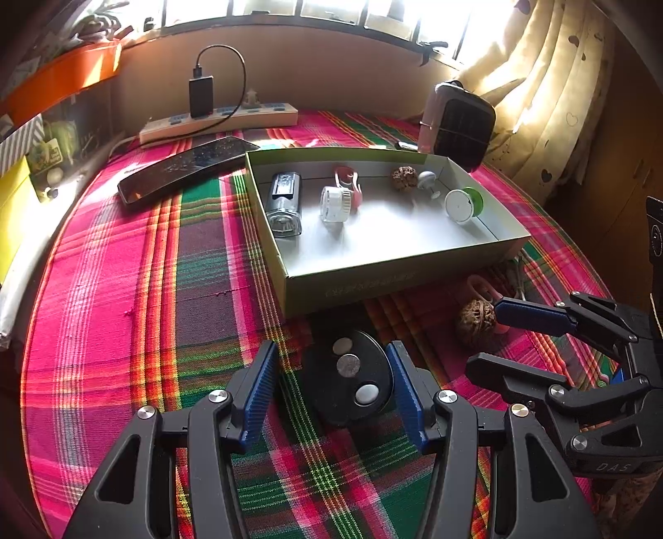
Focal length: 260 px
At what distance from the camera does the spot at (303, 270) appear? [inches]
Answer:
6.3 inches
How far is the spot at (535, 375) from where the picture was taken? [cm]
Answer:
8.0 centimetres
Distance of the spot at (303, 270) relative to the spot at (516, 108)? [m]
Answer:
0.759 metres
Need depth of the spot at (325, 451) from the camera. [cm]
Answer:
9.9 centimetres
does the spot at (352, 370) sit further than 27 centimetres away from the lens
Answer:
No
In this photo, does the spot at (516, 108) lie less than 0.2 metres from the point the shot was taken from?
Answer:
No
